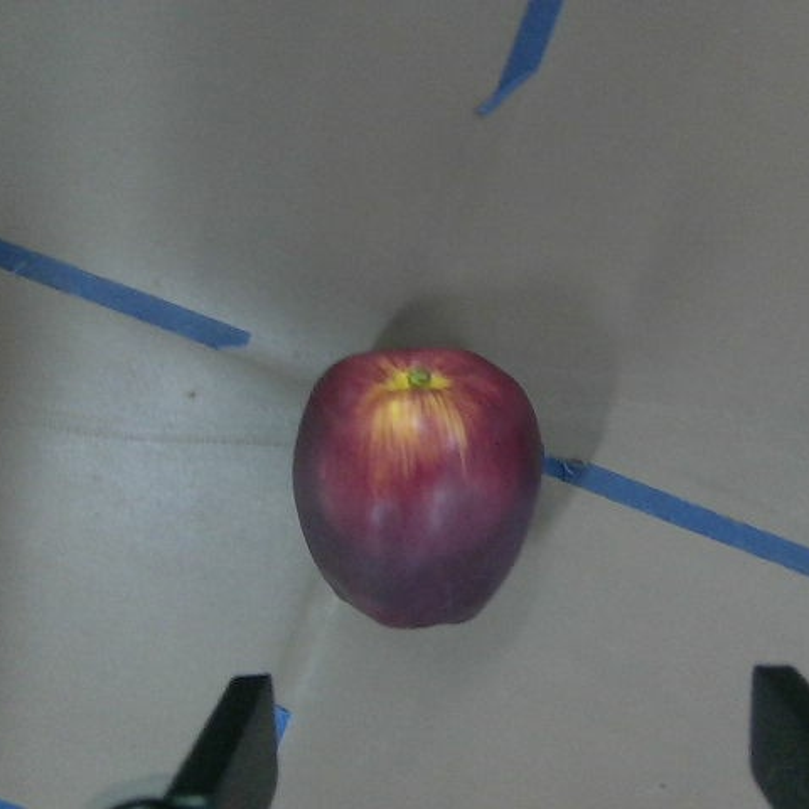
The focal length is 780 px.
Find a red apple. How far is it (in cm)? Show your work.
Pixel: (418, 455)
Edges: (417, 349), (417, 626)
Apparent span = 626 - 349 = 277 px
Actual span ≈ 8.1 cm
Distance from the camera = focal length × actual span / apparent span = 780 × 8.1 / 277 = 22.8 cm
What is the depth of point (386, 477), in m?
0.21
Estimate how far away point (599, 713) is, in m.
0.30
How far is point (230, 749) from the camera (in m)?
0.12
